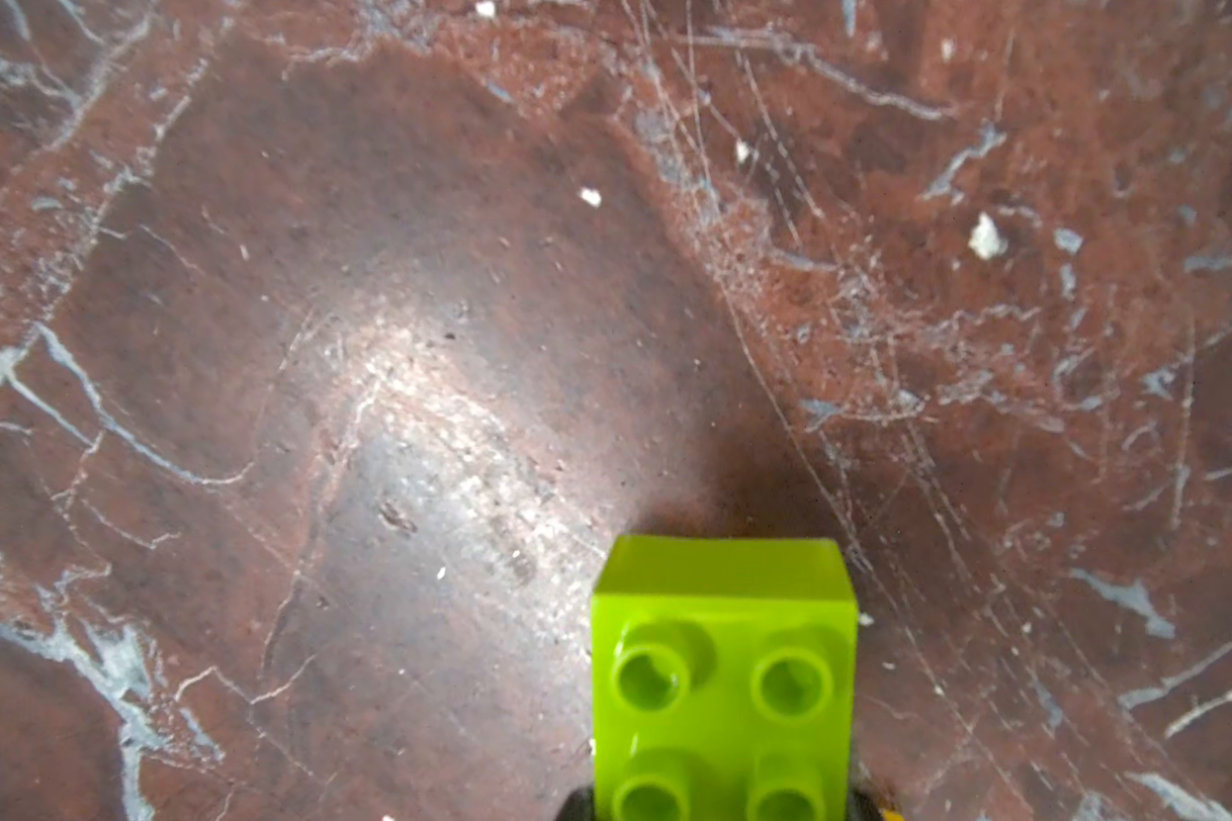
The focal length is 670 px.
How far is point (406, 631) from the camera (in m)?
0.131
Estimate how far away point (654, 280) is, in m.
0.113
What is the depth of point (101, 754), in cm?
14.2
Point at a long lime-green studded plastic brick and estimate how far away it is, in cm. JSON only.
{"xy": [725, 623], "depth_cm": 7.7}
